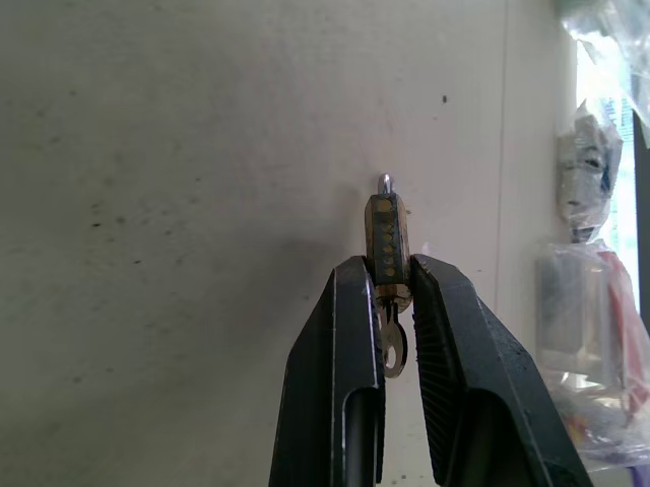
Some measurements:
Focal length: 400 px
<question>Guess how far the padlock seen at (386, 238) is from the lens. Use cm. Round it.</question>
<answer>About 10 cm.</answer>
<question>Guess how far the point at (523, 390) is from the lens. Use cm. Round it.</question>
<answer>About 6 cm.</answer>
<question>Guess how far the point at (108, 329) is from the lens. Use cm. Round it.</question>
<answer>About 8 cm.</answer>
